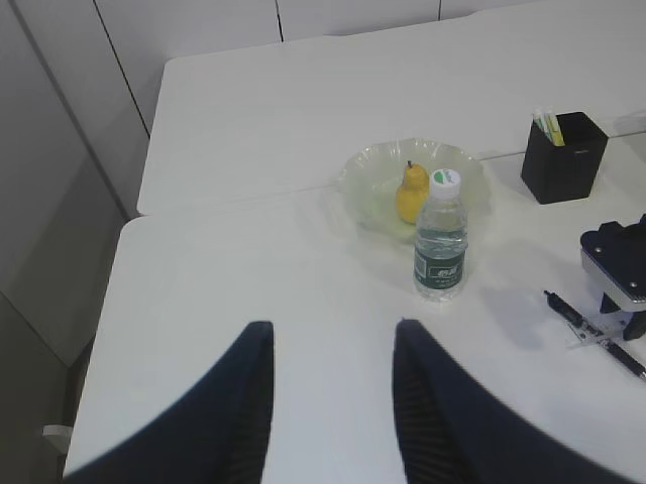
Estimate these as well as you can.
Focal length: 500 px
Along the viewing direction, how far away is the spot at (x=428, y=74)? 105.4 cm.
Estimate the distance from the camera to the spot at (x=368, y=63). 112.1 cm.
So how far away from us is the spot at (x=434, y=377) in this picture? 9.0 cm.
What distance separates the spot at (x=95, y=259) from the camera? 142.9 cm.
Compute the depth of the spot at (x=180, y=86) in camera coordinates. 113.0 cm.
